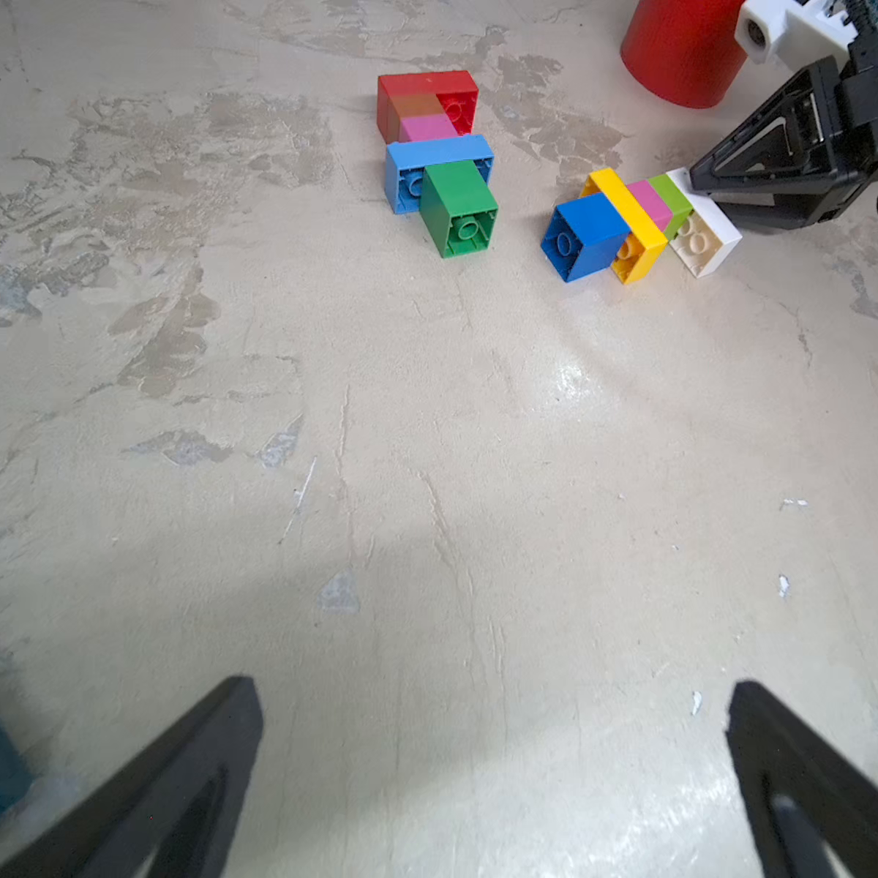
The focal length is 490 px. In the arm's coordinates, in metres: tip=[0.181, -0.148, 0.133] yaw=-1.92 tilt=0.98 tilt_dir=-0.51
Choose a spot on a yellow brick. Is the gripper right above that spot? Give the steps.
Yellow brick: at (646, 242)
Spot straight below the gripper: (433, 706)
Error right in the image ≈ 0.110 m
Error up in the image ≈ 0.232 m
Image right, in the arm's axes = (cos(yaw), sin(yaw)) = (cos(-1.92), sin(-1.92)) = (-0.342, -0.940)
Image up, in the arm's axes = (-sin(yaw), cos(yaw)) = (0.940, -0.342)
Move = error right × image right + error up × image up = 0.110 × (-0.342, -0.940) + 0.232 × (0.940, -0.342) = (0.180, -0.183) m
Goal = tip + move = (0.181, -0.148) + (0.180, -0.183) = (0.361, -0.331) m
Length of the move = √(0.180² + (-0.183)²) = 0.257 m
Lined up (within 0.02 m)? 0.257 ≥ 0.02, so no
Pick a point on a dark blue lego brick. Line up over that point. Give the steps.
Dark blue lego brick: at (587, 230)
Spot straight below the gripper: (433, 706)
Error right in the image ≈ 0.072 m
Error up in the image ≈ 0.232 m
Image right, in the arm's axes = (cos(yaw), sin(yaw)) = (cos(-1.92), sin(-1.92)) = (-0.342, -0.940)
Image up, in the arm's axes = (-sin(yaw), cos(yaw)) = (0.940, -0.342)
Move = error right × image right + error up × image up = 0.072 × (-0.342, -0.940) + 0.232 × (0.940, -0.342) = (0.193, -0.147) m
Goal = tip + move = (0.181, -0.148) + (0.193, -0.147) = (0.374, -0.295) m
Length of the move = √(0.193² + (-0.147)²) = 0.243 m
Lined up before the move (within 0.02 m)? 0.243 ≥ 0.02, so no
